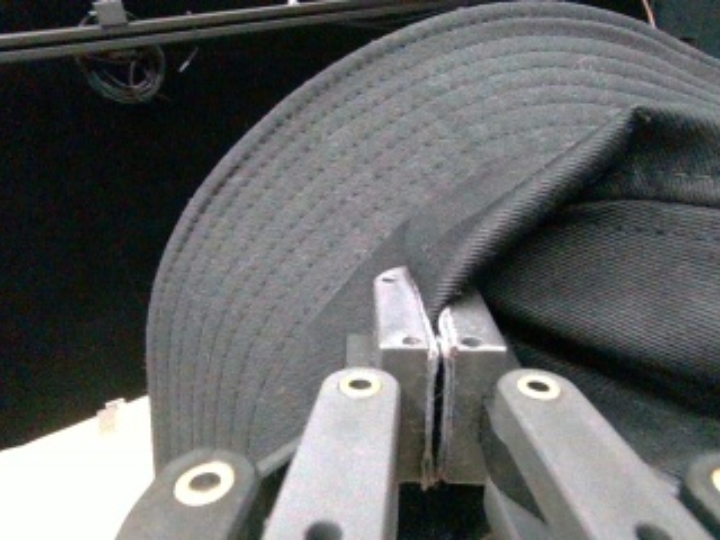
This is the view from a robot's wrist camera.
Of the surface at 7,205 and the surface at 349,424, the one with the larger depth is the surface at 7,205.
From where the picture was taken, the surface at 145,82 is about 925 millimeters away.
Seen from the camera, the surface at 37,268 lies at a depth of 1027 millimeters.
